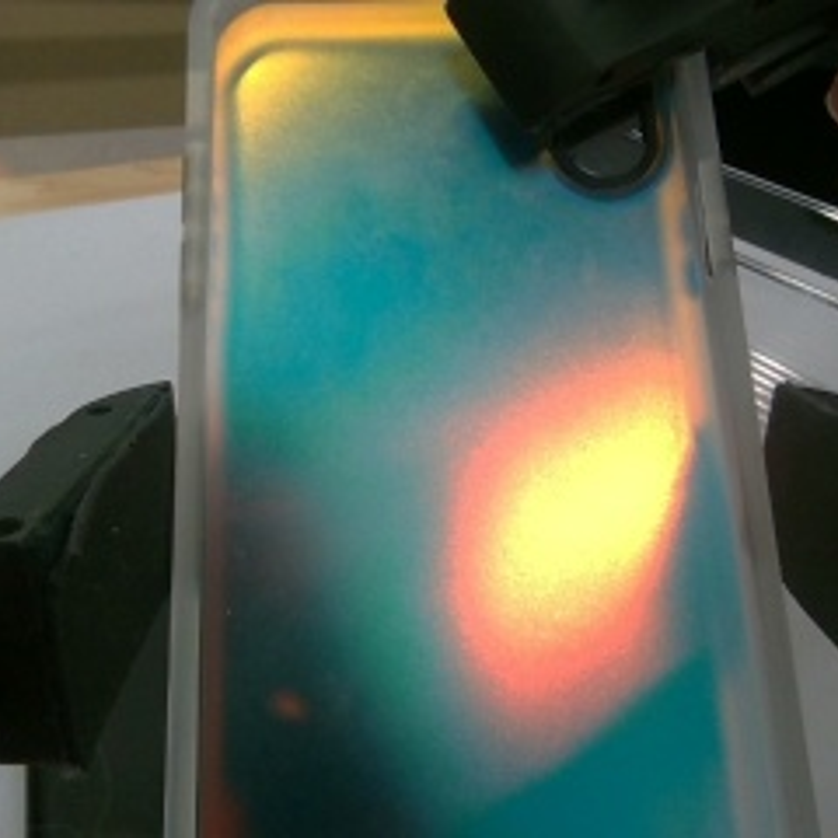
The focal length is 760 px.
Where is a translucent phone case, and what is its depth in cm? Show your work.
Position in the image: (480, 633)
Edge pixels: (182, 418), (751, 422)
Size in pixels = sqrt((751 - 182)**2 + (422 - 418)**2) = 569 px
Physical size ~ 6.9 cm
Depth = focal length * physical size / size in pixels = 760 * 6.9 / 569 = 9.2 cm
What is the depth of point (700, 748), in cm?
8.2
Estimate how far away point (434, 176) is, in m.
0.10
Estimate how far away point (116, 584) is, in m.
0.08
